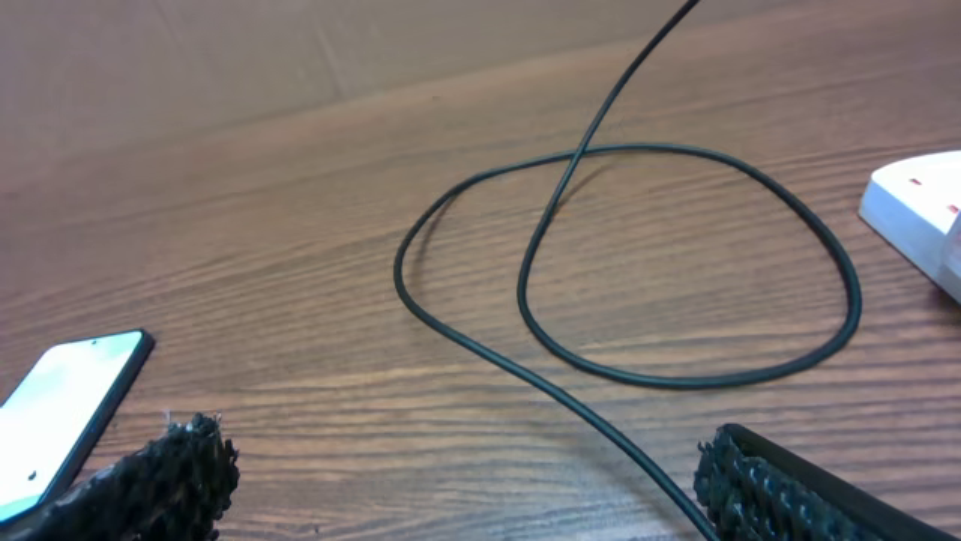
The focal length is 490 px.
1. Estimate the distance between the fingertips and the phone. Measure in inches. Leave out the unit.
11
